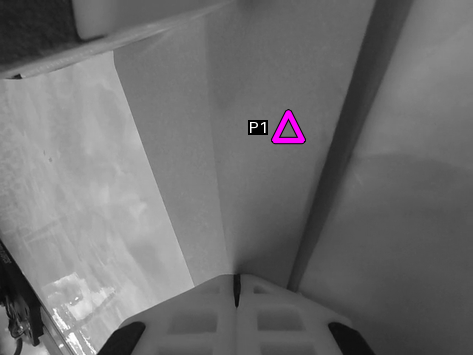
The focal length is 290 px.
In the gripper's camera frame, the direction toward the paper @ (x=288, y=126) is up.
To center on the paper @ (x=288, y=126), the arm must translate right.
